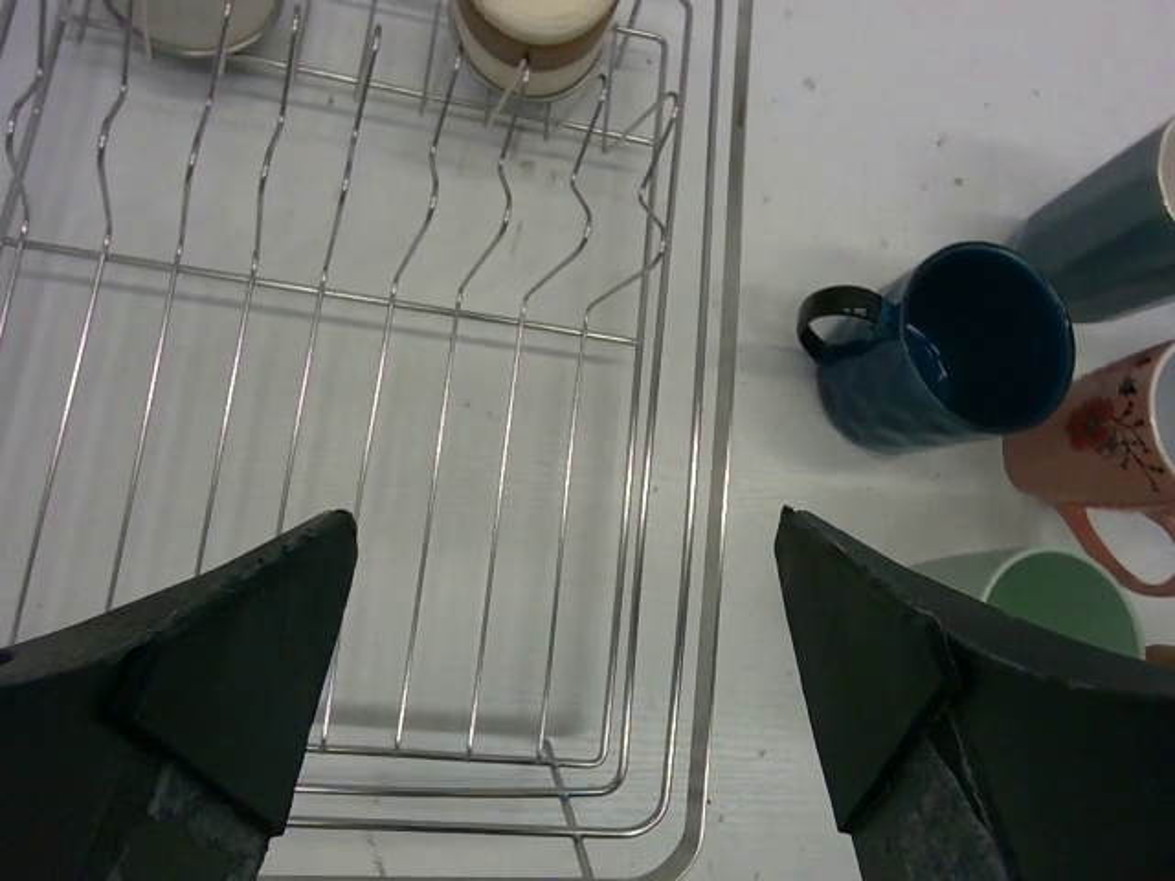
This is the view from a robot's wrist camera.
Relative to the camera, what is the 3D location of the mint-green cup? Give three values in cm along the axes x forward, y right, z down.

(30.5, 19.6, 6.1)

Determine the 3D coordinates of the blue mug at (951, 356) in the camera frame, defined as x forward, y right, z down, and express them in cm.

(38.4, 19.0, -4.8)

